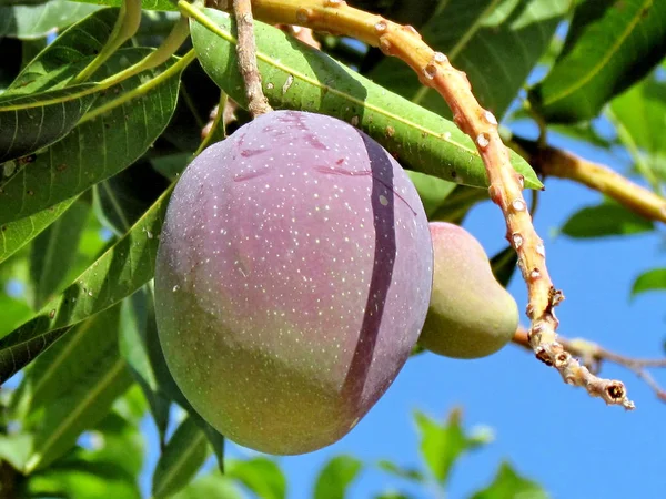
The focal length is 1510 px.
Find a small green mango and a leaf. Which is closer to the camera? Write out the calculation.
Small green mango: at (465, 298), depth ≈ 58.2 cm
Leaf: at (344, 99), depth ≈ 52.1 cm
Depths: 52.1 < 58.2
Closer to the camera: leaf
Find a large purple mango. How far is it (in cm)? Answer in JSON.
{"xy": [292, 281], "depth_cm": 45.3}
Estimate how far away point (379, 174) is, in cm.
47.7
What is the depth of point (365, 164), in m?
0.48
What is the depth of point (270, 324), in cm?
45.1
